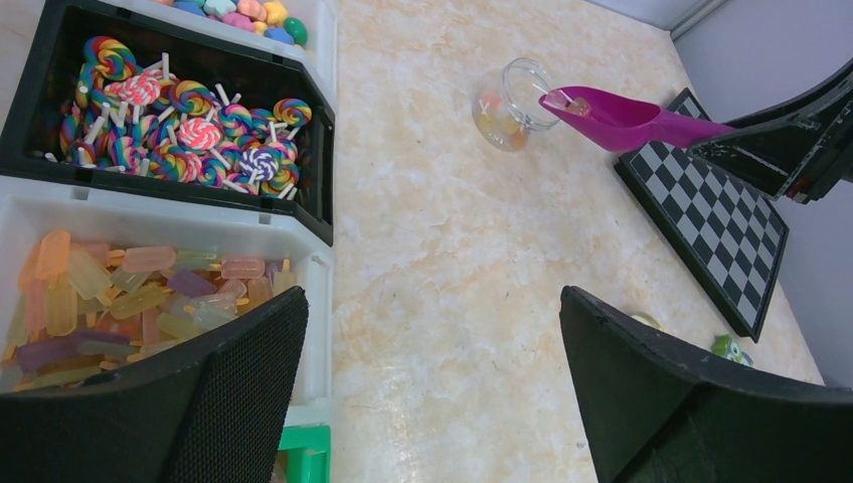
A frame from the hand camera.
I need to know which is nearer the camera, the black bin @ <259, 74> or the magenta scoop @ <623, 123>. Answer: The black bin.
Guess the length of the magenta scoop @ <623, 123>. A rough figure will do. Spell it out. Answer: One hundred forty-nine millimetres.
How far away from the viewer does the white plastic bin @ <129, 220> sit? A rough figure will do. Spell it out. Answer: Two hundred thirty-four millimetres.
